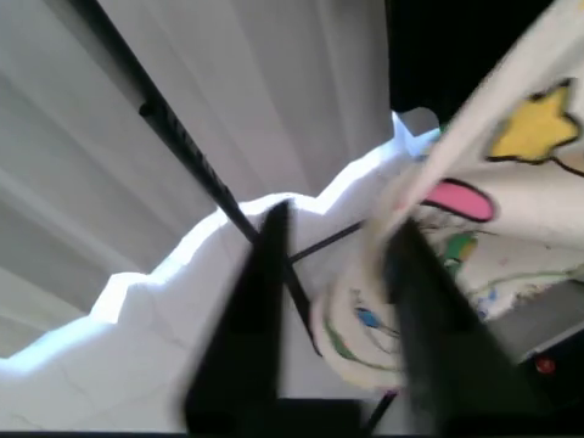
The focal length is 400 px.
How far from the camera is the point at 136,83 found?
450mm

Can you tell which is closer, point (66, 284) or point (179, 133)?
point (179, 133)

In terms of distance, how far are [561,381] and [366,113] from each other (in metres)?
0.707

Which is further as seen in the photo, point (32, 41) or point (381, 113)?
point (381, 113)

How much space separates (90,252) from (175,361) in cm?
39.6

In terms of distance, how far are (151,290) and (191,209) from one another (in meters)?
0.263

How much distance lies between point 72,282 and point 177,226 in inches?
13.36

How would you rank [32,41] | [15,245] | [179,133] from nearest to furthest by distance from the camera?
[179,133] → [32,41] → [15,245]

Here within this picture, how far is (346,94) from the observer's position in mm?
939

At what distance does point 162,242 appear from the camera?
47.58 inches

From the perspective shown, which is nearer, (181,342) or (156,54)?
(156,54)

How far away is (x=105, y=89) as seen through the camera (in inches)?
31.04

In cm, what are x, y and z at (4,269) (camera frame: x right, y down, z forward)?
(-72.3, 12.7, 100.0)

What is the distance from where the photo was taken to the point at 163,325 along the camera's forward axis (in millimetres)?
1106

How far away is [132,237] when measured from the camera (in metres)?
1.149

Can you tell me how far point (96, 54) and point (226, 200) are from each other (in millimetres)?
374

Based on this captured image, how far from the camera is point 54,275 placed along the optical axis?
1109 mm

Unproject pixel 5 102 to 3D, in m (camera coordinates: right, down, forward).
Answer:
(-0.520, -0.211, 0.723)

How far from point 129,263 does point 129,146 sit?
0.429 metres

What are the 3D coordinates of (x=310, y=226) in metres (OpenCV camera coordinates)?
(0.057, 0.023, 1.152)

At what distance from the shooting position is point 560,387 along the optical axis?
65.1 centimetres

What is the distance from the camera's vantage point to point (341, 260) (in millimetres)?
1095

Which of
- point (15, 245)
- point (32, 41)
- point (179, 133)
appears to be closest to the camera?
point (179, 133)
